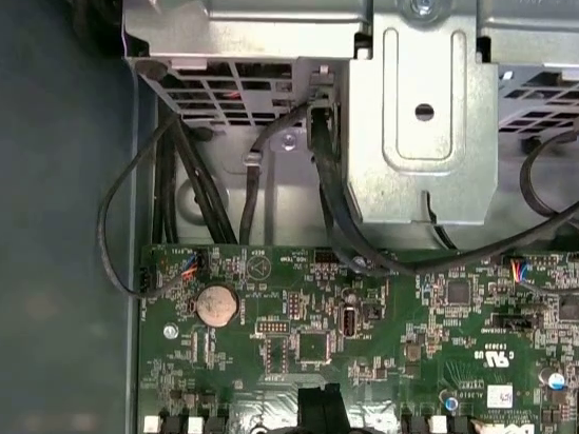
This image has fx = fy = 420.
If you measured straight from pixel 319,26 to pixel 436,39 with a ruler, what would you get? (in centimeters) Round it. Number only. 4
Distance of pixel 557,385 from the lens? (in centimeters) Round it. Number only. 20
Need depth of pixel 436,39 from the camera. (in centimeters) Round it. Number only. 13
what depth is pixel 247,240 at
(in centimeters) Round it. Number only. 22
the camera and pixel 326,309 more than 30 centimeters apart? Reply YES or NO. NO
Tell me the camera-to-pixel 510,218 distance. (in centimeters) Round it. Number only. 23
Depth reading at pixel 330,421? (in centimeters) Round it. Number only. 12
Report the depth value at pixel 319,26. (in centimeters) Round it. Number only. 14
